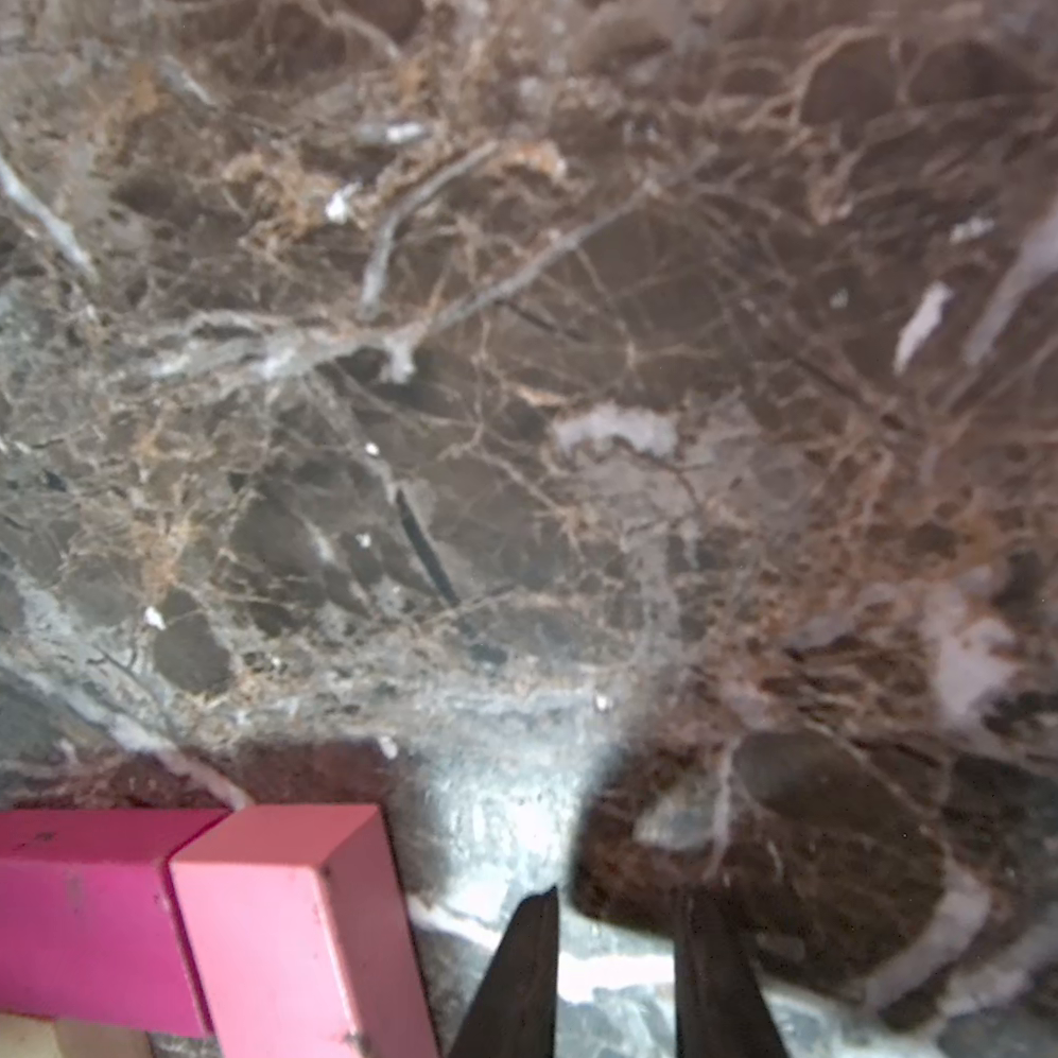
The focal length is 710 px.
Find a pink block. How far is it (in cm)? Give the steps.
Position in the image: (282, 883)
Opposite edges: (209, 1002), (412, 949)
Apparent size = √((412 − 209)² + (1002 − 949)²) = 210 px
Physical size ≈ 3.1 cm
Depth = focal length × physical size ÷ apparent size = 710 × 3.1 ÷ 210 = 10.5 cm
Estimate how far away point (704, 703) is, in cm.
9.0
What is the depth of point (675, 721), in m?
0.092
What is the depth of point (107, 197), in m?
0.106
